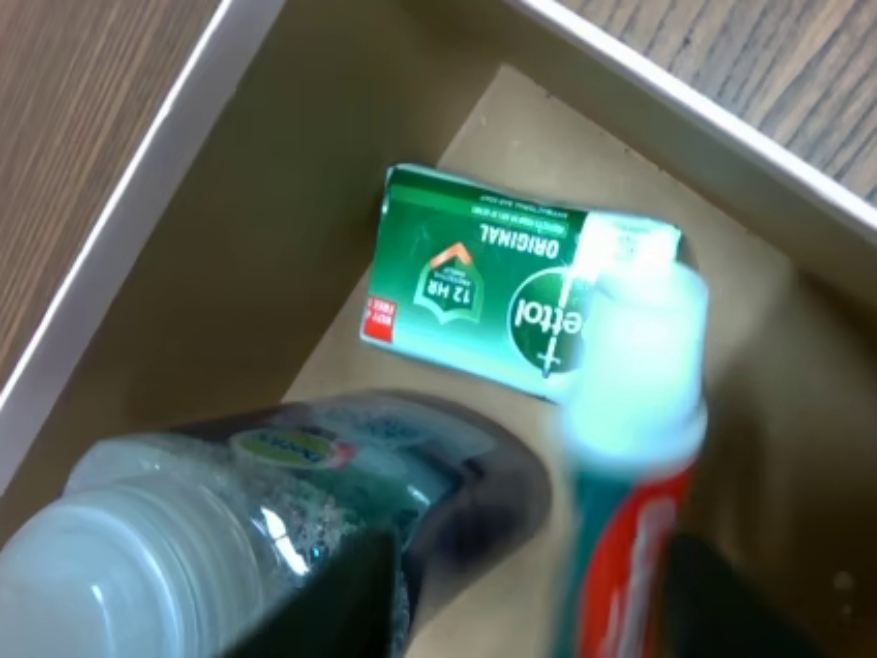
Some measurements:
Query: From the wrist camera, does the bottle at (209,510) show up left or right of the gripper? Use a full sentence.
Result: Relative to the end effector, the bottle at (209,510) falls on the left.
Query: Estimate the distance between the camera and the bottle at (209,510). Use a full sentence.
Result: Relative to the camera, the bottle at (209,510) sits at a depth of 11.5 cm.
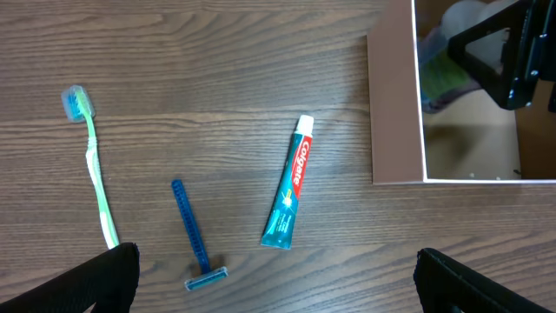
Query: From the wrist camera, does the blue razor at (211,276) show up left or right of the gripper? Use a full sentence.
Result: Relative to the end effector, the blue razor falls on the left.
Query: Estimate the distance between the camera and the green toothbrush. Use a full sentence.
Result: Relative to the camera, the green toothbrush sits at a depth of 30.1 cm.
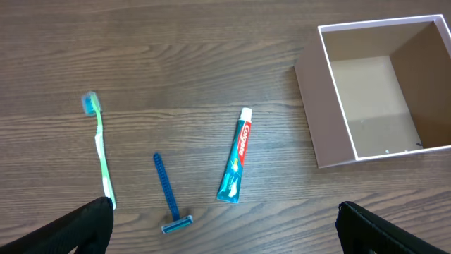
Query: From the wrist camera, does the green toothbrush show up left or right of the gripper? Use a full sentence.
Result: Relative to the end effector, the green toothbrush falls on the left.
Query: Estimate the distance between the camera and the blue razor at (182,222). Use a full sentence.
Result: Relative to the camera, the blue razor at (182,222) sits at a depth of 32.0 cm.
